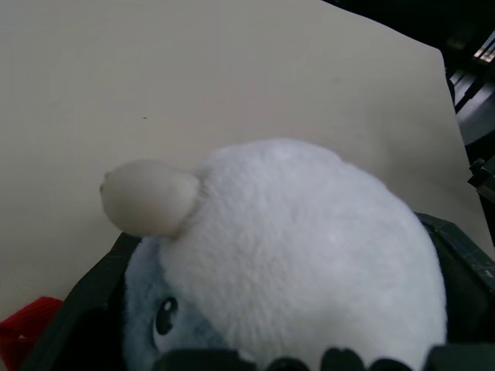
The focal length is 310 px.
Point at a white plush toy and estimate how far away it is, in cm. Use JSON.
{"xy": [279, 253], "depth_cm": 5.5}
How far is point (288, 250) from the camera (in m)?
0.055
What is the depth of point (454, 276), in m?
0.069
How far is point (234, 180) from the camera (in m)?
0.062
